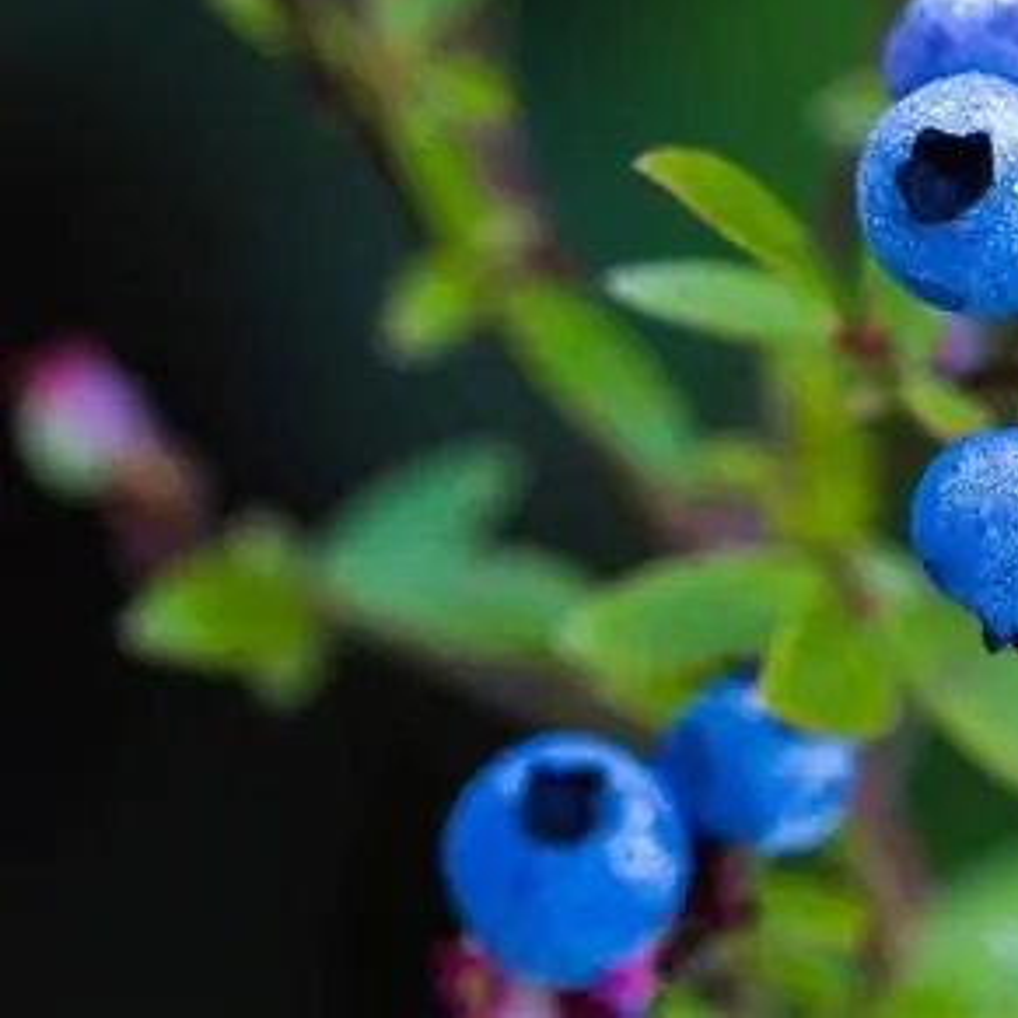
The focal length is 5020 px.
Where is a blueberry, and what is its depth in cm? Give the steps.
Position in the image: (564, 858)
Opposite edges: (557, 984), (571, 736)
Apparent span = √((571 − 557)² + (984 − 736)²) = 248 px
Physical span ≈ 1.0 cm
Depth = focal length × physical span / apparent span = 5020 × 1.0 / 248 = 20.2 cm
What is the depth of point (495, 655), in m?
0.26
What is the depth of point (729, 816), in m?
0.21
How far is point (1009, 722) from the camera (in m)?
0.23
